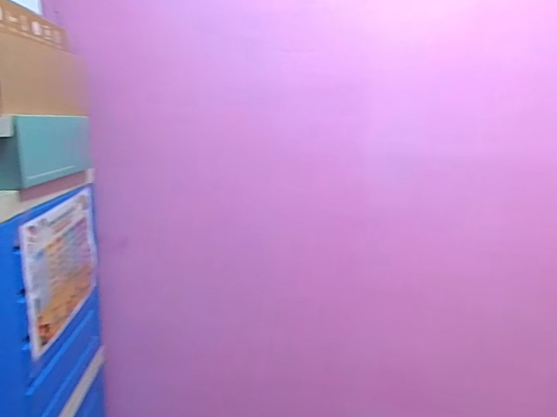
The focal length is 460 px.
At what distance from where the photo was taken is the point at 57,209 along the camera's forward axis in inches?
29.33

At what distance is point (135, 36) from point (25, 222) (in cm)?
58.7

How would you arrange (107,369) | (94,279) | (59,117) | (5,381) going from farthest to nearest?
(107,369) > (94,279) > (59,117) > (5,381)

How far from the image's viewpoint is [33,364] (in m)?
0.673

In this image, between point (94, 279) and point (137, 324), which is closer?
point (94, 279)

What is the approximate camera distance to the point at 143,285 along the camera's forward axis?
3.587 ft

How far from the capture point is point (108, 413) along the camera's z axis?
1.074 meters

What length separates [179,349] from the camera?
3.887 ft

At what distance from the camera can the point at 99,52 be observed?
0.993 m

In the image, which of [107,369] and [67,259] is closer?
[67,259]

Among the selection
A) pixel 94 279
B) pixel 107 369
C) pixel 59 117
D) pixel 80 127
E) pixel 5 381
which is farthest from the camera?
pixel 107 369

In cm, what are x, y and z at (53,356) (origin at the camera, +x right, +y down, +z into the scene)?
(-37.7, 24.8, 74.8)

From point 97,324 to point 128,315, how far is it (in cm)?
8.7

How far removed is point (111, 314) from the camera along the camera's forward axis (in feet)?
3.414

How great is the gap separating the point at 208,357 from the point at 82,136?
0.668 meters

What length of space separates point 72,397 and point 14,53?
0.605 metres

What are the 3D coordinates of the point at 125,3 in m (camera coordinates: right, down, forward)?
(-0.348, -0.463, 1.013)

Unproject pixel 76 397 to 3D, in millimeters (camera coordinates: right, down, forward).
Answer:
(-387, 362, 858)

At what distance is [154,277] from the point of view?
111.0 cm

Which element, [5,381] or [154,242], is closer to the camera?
[5,381]

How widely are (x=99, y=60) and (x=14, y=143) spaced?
0.475m

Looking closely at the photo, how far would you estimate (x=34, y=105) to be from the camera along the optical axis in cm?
67.1

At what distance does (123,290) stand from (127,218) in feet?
0.565
